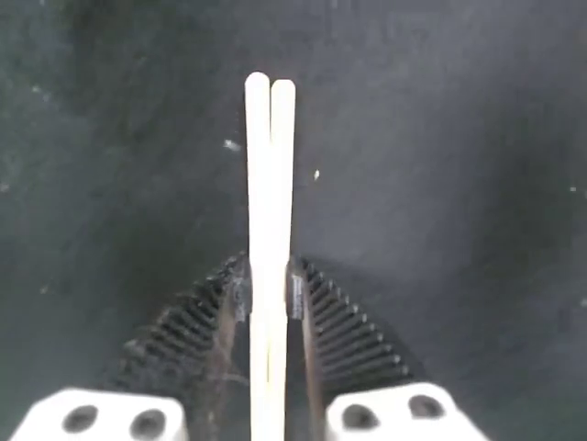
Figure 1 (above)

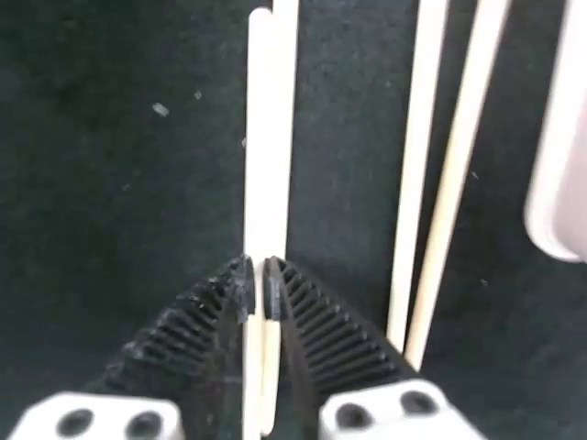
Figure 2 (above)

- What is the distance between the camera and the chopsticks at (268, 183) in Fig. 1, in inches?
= 4.5
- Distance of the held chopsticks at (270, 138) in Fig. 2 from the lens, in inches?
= 4.7
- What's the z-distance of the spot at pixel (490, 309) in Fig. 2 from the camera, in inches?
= 5.7
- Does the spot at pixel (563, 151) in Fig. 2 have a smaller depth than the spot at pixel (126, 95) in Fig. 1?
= no
